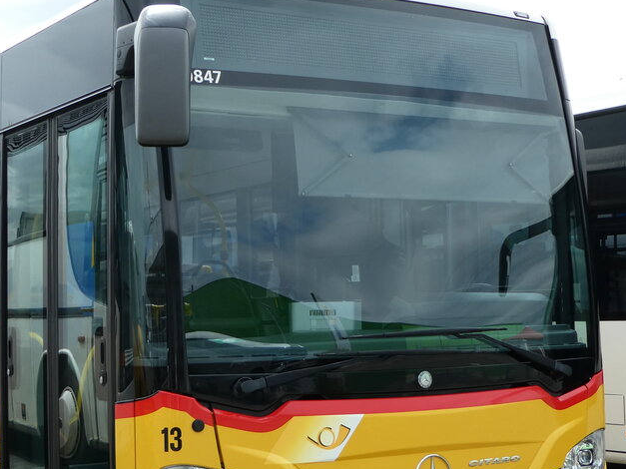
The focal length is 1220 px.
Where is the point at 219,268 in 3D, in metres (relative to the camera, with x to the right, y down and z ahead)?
(-0.39, 0.14, 5.03)

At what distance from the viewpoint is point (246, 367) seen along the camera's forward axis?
16.3 ft

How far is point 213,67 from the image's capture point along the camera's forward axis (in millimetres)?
5241

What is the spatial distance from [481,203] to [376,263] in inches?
27.1

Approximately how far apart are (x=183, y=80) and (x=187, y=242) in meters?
0.68

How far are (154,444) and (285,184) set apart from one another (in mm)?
1237

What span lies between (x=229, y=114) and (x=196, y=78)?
0.68ft

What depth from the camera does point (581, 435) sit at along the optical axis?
19.2ft

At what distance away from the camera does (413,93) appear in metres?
5.69

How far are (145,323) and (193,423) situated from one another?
0.45 metres

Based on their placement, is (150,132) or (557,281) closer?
(150,132)

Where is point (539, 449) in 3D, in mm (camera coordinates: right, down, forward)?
(1034, 986, 5668)

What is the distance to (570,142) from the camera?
20.3 ft

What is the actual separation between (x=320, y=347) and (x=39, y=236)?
1697mm

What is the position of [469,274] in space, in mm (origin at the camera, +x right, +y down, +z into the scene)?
(708, 184, 5605)

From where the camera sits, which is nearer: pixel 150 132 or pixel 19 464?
pixel 150 132

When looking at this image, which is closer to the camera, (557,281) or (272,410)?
(272,410)

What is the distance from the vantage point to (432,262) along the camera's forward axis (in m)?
5.47

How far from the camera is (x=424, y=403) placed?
5314 mm

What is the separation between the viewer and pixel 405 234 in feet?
17.9

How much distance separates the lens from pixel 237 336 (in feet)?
16.4
